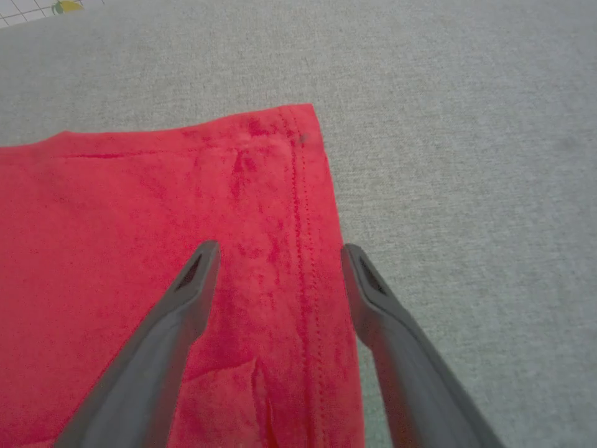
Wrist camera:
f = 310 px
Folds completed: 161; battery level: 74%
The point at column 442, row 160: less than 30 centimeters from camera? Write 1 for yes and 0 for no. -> 1
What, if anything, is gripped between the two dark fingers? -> Nothing; the fingers are open
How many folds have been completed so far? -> So far, 161 folds have been completed.
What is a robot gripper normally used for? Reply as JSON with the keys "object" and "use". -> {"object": "robot gripper", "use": "grasping and moving things"}
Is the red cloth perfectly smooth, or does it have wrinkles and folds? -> The red cloth has some wrinkles and folds in it.
